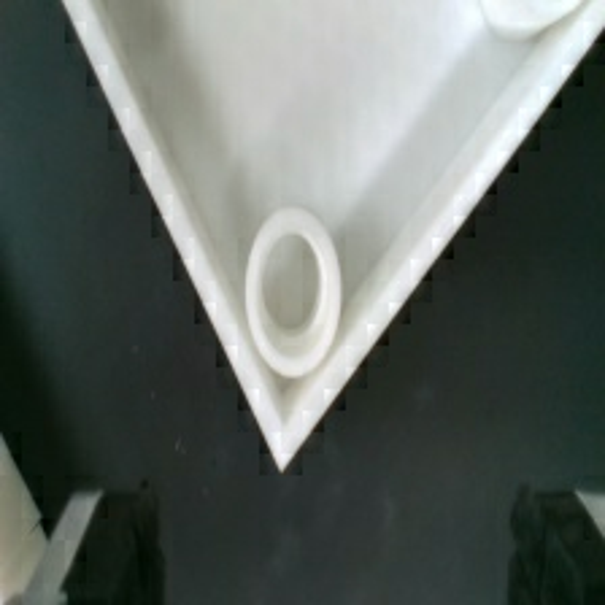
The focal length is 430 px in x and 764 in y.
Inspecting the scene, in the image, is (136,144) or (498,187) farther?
(498,187)

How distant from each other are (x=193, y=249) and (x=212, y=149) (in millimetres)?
34

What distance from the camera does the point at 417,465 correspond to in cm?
18.1

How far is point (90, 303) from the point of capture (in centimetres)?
16.5

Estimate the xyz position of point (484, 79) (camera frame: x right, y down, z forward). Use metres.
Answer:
(0.071, -0.049, 0.172)

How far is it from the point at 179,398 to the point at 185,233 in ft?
0.157

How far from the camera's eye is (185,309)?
0.168 meters

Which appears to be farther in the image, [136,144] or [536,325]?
[536,325]

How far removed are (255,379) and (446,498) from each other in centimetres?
9.3

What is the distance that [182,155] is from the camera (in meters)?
0.163

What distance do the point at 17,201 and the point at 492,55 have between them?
18.7cm

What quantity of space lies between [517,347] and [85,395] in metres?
0.177

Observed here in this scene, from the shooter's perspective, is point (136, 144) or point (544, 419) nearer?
point (136, 144)

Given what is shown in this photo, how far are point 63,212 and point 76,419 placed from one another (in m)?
0.046

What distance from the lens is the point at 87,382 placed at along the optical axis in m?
0.167

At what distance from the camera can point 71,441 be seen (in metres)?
0.168

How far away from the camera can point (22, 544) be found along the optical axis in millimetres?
163

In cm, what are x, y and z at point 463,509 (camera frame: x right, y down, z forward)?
(6.7, 5.1, 18.4)

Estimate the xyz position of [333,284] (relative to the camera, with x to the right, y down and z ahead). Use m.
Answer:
(0.009, -0.003, 0.149)

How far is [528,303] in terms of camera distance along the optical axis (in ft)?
0.597

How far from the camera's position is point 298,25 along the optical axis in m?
0.164
